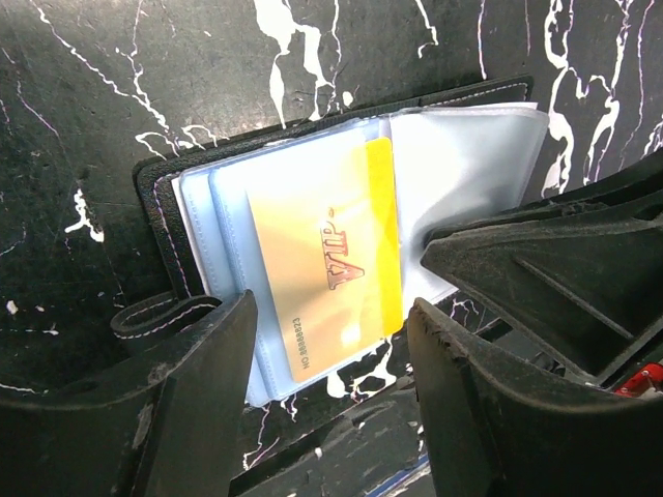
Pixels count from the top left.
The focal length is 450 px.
dist the point at [167, 57] to the point at [5, 179] (millimetres): 52
the point at [330, 431] depth from viewpoint (millimetres): 223
lens-to-point at [382, 430] distance (millimetres): 247
the point at [382, 430] to the point at [32, 42] straight line (millimetres): 228
the point at [32, 42] distance to camera (millimetres): 105
dist the point at [65, 89] to the point at [9, 79] (millimetres): 11
the point at [9, 79] depth value (millimetres): 106
